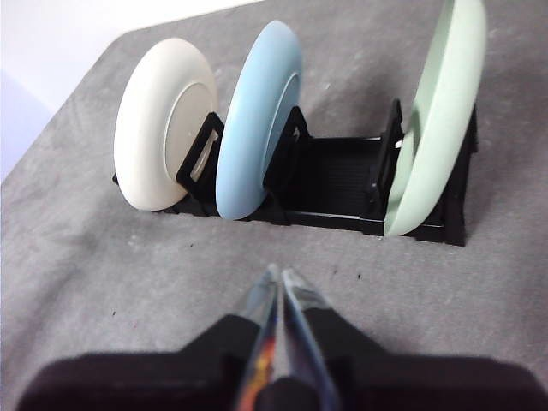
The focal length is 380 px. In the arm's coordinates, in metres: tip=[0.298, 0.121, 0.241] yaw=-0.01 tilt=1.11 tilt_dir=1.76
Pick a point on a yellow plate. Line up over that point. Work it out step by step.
Yellow plate: pixel (163, 120)
Spot straight below the gripper: below the image
Error right in the image ≈ -0.150 m
Error up in the image ≈ 0.242 m
Image right, in the arm's axes = (cos(yaw), sin(yaw)) = (cos(-0.01), sin(-0.01)) = (1.000, -0.010)
Image up, in the arm's axes = (-sin(yaw), cos(yaw)) = (0.010, 1.000)
Move = error right · image right + error up · image up = -0.150 · (1.000, -0.010) + 0.242 · (0.010, 1.000) = (-0.148, 0.243) m
Target = tip + move = (0.298, 0.121) + (-0.148, 0.243) = (0.150, 0.364) m
Length of the move = √((-0.148)² + 0.243²) = 0.285 m
Already lined up (within 0.02 m)? 0.285 ≥ 0.02, so no
